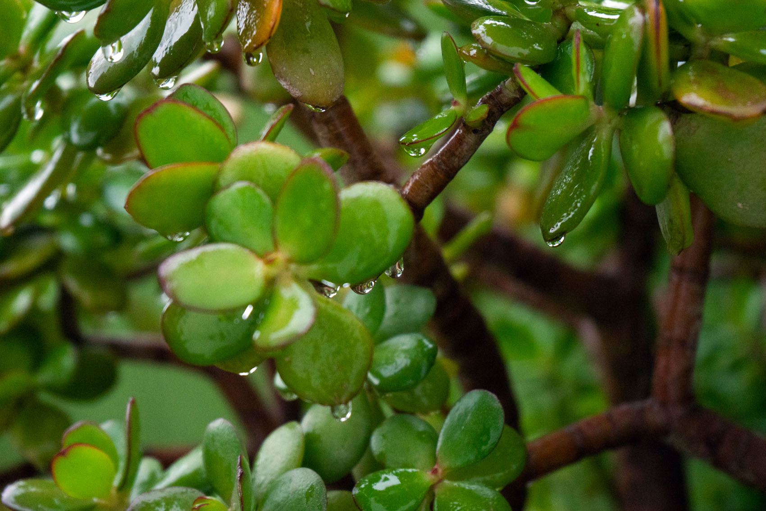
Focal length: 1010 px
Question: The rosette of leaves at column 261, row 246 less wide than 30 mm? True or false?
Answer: False.

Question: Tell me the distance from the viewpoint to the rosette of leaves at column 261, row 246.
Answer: 272 mm.

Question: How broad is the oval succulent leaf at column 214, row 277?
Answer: 17 mm.

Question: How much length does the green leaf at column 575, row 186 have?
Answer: 37 mm.

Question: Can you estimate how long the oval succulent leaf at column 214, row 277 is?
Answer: 27 mm.

